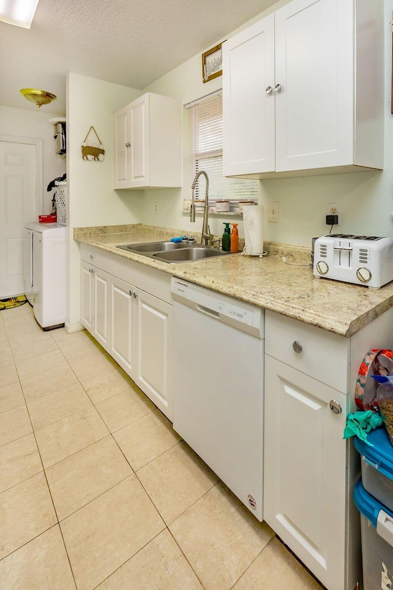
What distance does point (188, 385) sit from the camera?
151 centimetres

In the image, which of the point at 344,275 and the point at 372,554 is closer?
the point at 372,554

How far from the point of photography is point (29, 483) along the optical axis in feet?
4.82

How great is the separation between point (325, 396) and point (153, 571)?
0.86 metres

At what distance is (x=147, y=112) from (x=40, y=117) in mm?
2407

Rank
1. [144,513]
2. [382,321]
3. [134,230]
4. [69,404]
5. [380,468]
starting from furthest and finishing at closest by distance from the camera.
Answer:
[134,230]
[69,404]
[144,513]
[382,321]
[380,468]

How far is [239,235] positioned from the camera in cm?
221

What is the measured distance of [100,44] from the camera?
2355mm

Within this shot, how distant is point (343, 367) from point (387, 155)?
992 mm

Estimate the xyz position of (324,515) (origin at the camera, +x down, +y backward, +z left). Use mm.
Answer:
(643, -948, -373)

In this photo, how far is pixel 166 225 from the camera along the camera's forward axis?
9.84ft

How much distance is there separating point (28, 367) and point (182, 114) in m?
2.36

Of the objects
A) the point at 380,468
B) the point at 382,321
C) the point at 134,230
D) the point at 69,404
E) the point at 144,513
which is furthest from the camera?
the point at 134,230

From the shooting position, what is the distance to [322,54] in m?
1.24

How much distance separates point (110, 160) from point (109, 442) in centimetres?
254

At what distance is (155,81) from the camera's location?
117 inches

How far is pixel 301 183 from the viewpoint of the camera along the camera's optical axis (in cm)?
172

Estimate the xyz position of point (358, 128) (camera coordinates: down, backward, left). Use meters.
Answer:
(-0.61, -1.19, -0.59)

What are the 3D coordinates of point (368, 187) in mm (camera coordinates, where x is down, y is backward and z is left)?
(-474, -1430, -755)

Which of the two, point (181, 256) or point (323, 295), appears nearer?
point (323, 295)

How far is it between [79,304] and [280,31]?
8.68 ft

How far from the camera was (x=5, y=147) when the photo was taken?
13.1 ft
